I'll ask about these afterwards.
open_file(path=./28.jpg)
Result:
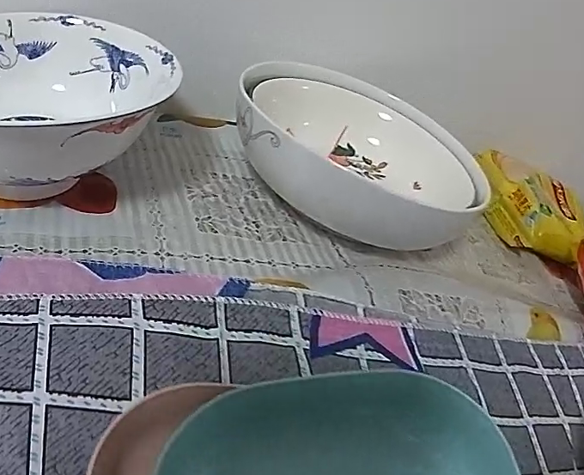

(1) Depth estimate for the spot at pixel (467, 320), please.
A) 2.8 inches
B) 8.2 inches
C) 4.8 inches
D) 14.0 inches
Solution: D
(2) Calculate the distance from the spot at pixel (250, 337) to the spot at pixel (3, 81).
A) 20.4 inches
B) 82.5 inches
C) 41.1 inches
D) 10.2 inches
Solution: D
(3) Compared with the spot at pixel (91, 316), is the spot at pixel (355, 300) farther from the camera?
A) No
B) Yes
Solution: B
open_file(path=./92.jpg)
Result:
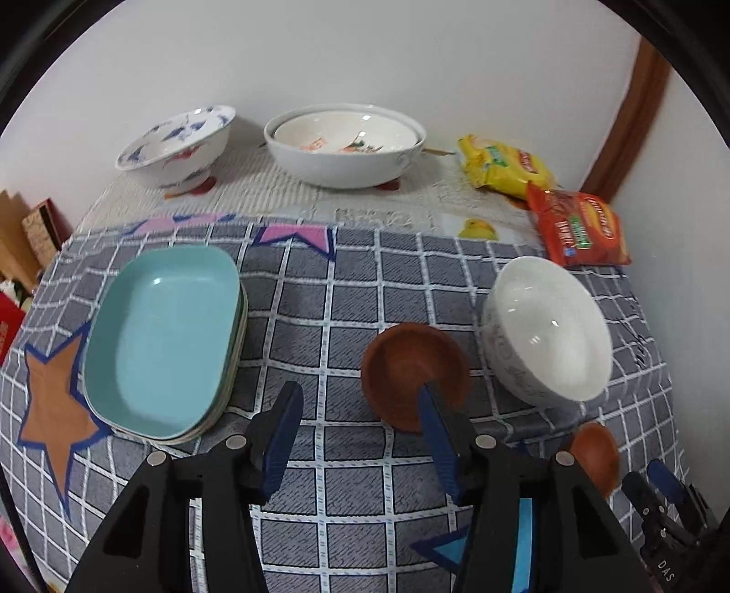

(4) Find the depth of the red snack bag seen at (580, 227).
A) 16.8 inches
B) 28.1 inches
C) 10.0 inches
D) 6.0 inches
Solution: C
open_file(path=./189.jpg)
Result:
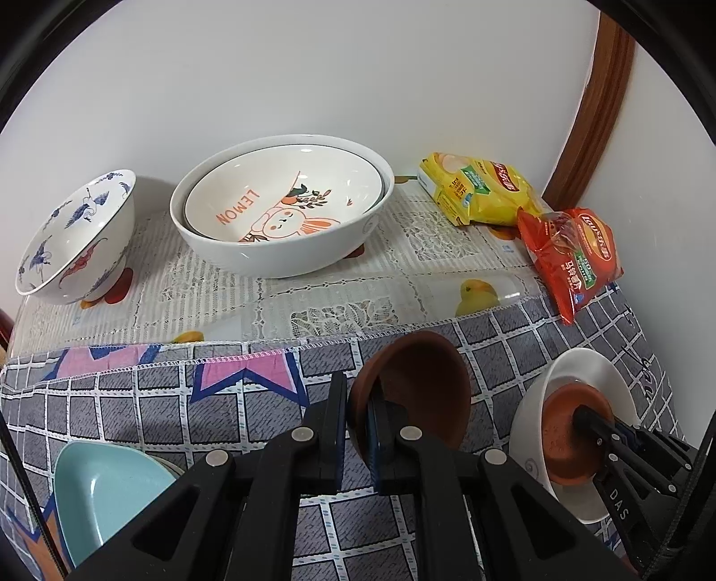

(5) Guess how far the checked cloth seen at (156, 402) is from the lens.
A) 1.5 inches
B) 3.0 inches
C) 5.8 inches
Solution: C
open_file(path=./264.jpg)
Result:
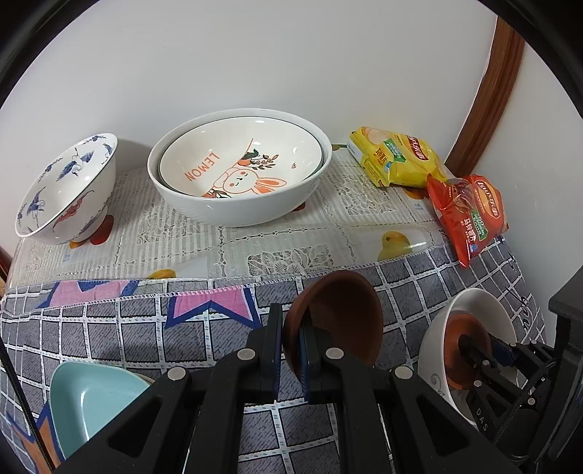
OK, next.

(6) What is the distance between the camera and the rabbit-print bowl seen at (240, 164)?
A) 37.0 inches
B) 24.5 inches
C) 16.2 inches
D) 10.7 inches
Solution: D
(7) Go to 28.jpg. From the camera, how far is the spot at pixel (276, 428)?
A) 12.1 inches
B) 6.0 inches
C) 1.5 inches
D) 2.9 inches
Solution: B
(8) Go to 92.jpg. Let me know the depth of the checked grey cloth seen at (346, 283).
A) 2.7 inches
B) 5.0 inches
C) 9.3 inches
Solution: C
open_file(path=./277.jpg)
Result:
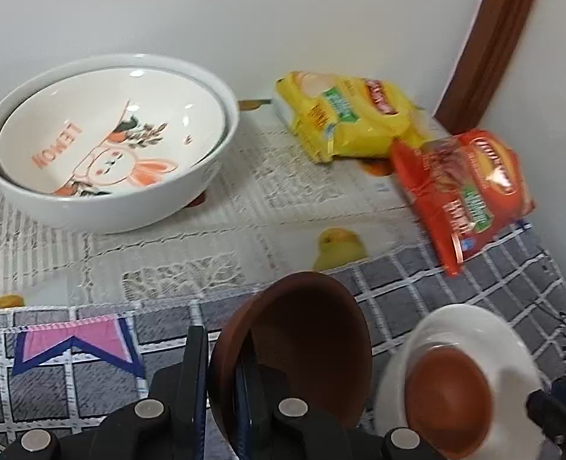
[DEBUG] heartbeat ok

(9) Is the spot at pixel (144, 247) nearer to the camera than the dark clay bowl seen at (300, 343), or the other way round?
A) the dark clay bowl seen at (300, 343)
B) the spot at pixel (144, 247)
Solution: A
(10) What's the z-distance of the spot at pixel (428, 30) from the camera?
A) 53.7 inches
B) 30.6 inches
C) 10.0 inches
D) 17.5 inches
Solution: D
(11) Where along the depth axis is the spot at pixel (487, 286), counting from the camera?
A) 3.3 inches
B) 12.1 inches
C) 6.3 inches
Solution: B
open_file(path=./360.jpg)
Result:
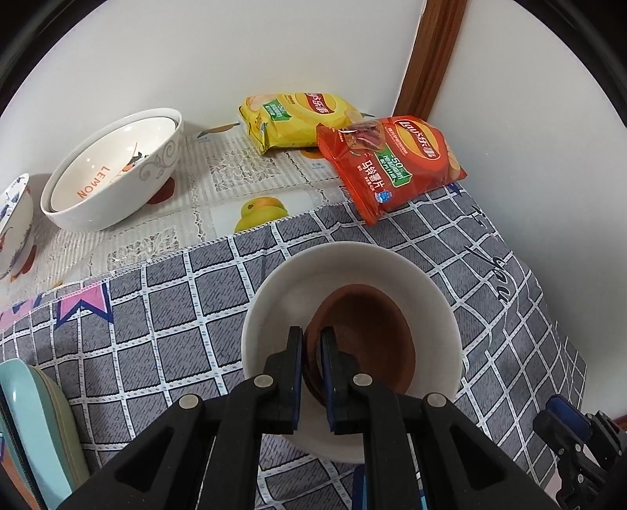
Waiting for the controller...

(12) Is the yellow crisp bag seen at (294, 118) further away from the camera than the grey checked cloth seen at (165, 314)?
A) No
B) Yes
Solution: B
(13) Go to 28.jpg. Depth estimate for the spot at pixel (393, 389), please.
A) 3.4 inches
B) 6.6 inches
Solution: B
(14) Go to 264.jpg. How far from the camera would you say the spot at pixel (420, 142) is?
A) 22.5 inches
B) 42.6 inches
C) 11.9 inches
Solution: C
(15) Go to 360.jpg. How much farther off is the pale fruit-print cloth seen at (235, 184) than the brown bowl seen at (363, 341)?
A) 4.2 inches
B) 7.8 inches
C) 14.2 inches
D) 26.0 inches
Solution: A
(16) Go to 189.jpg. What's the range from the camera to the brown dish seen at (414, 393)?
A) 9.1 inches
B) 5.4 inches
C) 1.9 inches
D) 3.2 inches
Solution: B
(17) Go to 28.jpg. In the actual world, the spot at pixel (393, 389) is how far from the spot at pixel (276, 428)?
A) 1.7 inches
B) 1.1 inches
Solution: A
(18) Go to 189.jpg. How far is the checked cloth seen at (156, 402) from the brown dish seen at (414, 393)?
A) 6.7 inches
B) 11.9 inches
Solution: A
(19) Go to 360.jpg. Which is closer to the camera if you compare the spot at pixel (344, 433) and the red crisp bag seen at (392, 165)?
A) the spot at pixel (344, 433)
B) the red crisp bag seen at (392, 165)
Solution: A
